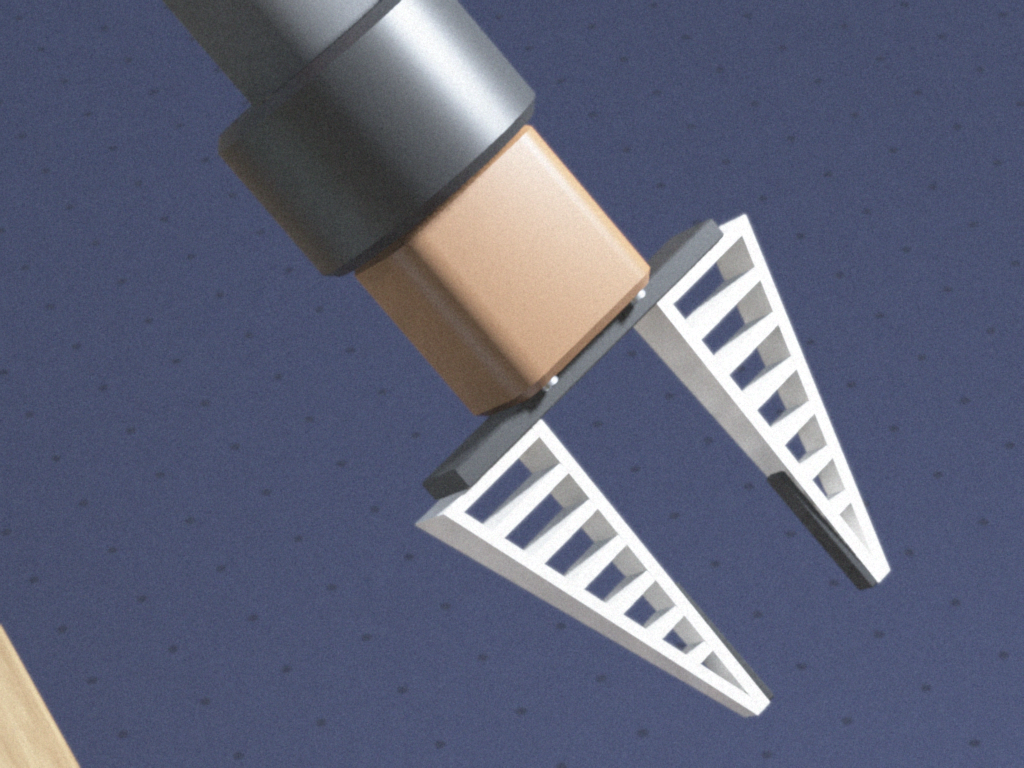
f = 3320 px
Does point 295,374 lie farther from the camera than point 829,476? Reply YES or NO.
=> YES.
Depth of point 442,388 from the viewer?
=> The range from the camera to point 442,388 is 2.14 m.
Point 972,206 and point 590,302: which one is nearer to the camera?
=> Of point 972,206 and point 590,302, nearest the camera position is point 590,302.
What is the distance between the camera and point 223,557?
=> Point 223,557 lies at roughly 2.03 m from the camera.
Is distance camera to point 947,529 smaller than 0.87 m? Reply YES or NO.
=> NO.
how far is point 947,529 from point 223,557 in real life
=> Straight-line distance, point 223,557 to point 947,529: 0.44 m.
